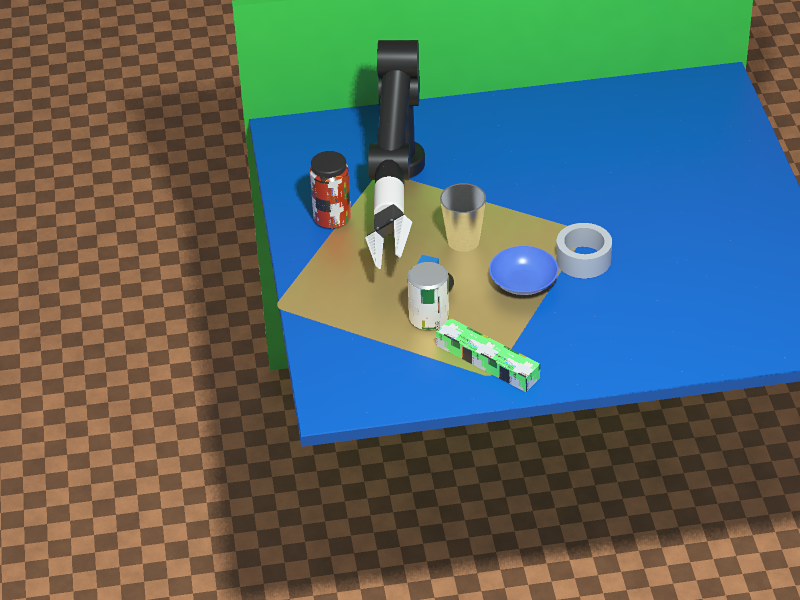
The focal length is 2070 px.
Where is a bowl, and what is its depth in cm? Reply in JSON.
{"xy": [523, 270], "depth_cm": 392.0}
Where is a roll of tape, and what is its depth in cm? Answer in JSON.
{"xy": [584, 261], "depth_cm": 387.6}
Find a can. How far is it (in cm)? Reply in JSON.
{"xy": [428, 295], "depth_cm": 374.9}
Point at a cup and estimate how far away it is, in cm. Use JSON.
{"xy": [463, 215], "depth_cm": 389.2}
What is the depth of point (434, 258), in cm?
390.8
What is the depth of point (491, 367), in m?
3.71
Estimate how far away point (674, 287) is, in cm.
388.1
